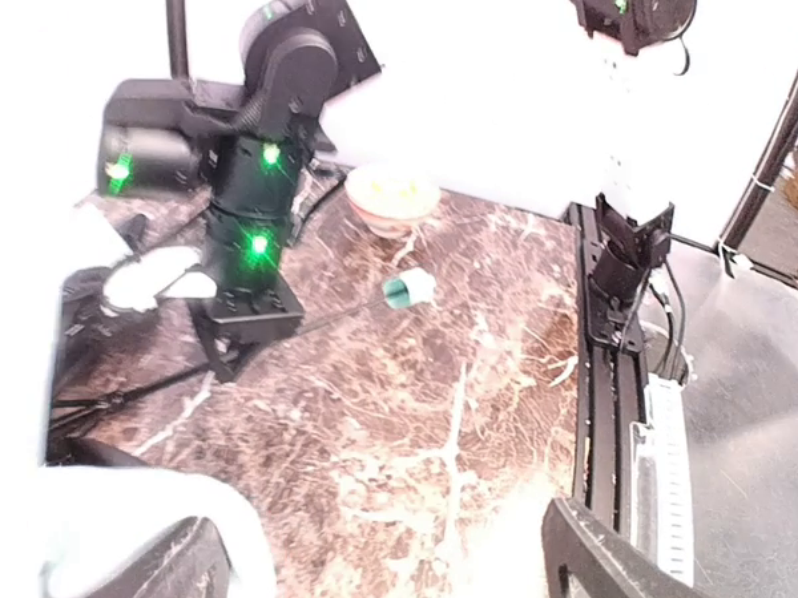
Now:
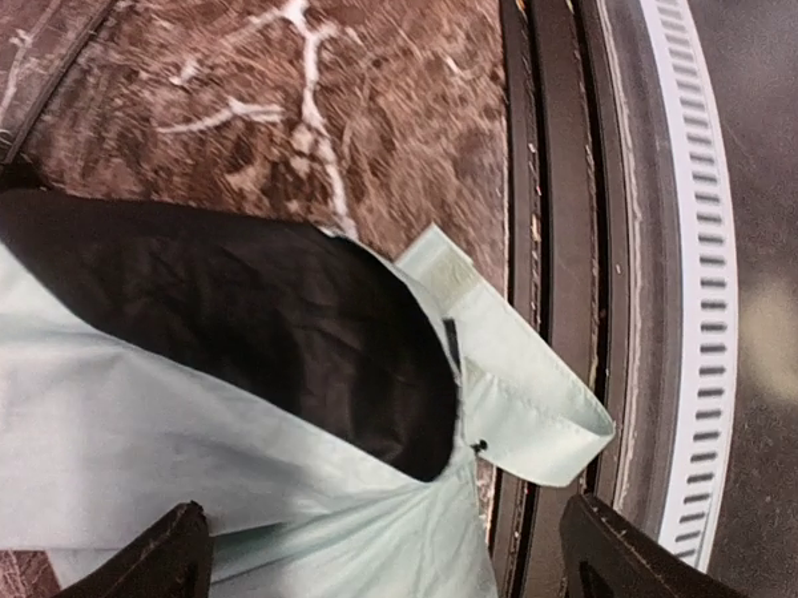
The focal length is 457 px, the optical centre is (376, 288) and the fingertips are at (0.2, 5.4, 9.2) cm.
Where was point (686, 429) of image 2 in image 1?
out of view
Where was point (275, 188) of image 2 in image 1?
[420, 577]
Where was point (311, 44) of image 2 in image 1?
[457, 484]
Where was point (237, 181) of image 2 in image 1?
[395, 565]
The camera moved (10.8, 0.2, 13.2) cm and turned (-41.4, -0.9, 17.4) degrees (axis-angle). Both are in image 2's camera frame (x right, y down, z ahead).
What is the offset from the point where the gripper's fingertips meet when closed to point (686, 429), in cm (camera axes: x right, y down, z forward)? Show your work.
Same point in image 1: out of view, so can't triangulate
Estimated depth ~ 17.9 cm
Right of the camera ~ 15.0 cm
Down from the camera ~ 6.8 cm
From the fingertips = (right, down, depth) - fingertips = (15.0, 6.8, 17.9) - (0.2, 5.4, 9.2) = (14.8, 1.4, 8.7) cm
Would the fingertips close on that exact spot? no
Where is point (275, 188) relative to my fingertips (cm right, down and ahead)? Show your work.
Same point in image 1: (420, 577)
Lens distortion: too large to triangulate
Estimated depth ~ 20.7 cm
Right of the camera ~ -4.7 cm
Down from the camera ~ -4.7 cm
From the fingertips = (right, down, depth) - fingertips = (-4.7, -4.7, 20.7) - (0.2, 5.4, 9.2) = (-4.9, -10.1, 11.5) cm
Would the fingertips close on that exact spot? no
